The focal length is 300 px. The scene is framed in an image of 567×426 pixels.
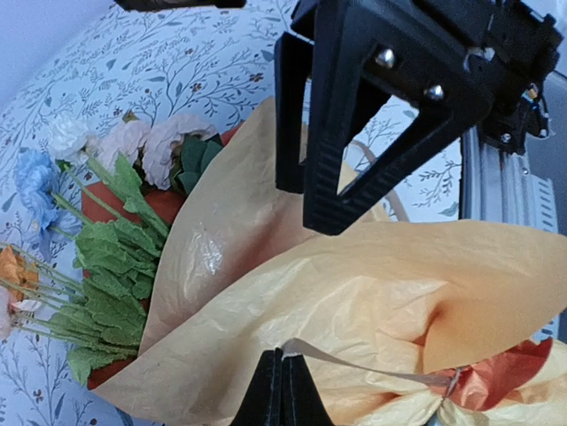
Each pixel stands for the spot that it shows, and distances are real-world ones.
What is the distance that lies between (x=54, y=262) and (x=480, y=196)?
43.9 centimetres

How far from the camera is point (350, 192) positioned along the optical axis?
10.5cm

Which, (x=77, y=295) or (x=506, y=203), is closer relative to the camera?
(x=77, y=295)

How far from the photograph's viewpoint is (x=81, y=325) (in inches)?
7.97

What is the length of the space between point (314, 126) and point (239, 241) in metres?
0.104

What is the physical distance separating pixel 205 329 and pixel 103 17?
677 mm

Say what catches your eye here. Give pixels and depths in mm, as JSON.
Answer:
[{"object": "ribbon", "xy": [400, 374], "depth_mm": 152}, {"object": "flowers", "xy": [116, 257], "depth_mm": 204}]

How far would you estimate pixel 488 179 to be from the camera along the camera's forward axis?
0.275m

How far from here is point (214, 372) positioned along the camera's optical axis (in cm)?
13.4

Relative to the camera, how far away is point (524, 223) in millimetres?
249

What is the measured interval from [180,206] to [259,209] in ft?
0.365

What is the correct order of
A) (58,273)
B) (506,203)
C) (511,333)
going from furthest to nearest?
(506,203), (58,273), (511,333)

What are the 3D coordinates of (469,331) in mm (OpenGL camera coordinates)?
(106, -69, -138)

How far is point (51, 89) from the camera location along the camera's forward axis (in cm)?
37.2

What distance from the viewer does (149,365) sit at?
0.128 m

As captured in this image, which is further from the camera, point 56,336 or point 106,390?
point 56,336

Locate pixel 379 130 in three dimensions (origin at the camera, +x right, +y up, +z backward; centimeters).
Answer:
(10.6, 8.3, -30.5)

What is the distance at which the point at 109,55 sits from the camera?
15.68 inches
